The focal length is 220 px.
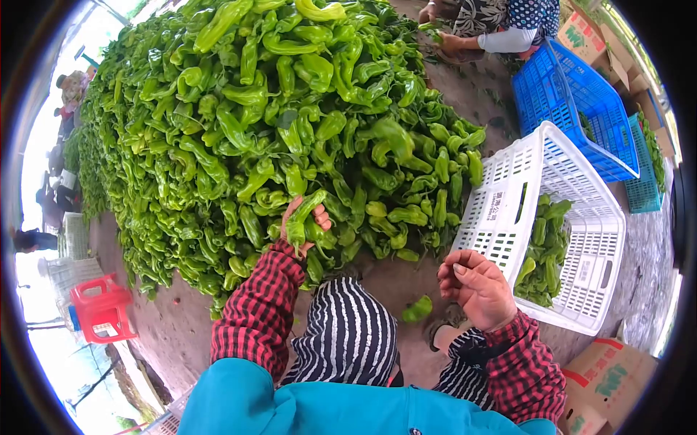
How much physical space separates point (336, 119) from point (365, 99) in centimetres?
8.8

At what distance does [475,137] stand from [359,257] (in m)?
0.524

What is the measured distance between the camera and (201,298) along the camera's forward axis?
0.742 m

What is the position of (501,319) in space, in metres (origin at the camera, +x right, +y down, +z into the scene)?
(0.189, 0.124, 0.206)

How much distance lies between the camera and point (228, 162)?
61.6 centimetres

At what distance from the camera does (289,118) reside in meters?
0.442

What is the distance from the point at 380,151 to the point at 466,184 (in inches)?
11.14

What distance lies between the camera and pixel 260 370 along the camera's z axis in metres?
0.212

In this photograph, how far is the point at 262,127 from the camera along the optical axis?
0.473 m

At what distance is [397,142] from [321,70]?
0.241m

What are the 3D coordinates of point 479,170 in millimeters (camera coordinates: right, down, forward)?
(383, -142, 561)

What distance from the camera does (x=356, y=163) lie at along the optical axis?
679mm

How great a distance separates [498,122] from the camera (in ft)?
2.082

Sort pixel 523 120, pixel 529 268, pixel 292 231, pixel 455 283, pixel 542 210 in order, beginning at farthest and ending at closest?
pixel 523 120 → pixel 542 210 → pixel 529 268 → pixel 292 231 → pixel 455 283

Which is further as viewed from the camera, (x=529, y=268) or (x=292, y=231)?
(x=529, y=268)

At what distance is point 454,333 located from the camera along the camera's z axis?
1.556 feet

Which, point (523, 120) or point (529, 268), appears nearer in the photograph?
point (529, 268)

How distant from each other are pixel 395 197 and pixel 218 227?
56.7 centimetres

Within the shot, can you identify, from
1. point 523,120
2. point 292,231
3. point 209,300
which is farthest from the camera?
point 209,300

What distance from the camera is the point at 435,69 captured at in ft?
2.186

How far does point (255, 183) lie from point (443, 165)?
1.677 ft

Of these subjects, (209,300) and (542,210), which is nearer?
(542,210)

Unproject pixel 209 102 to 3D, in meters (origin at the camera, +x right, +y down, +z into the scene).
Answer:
(-0.315, -0.264, 0.380)
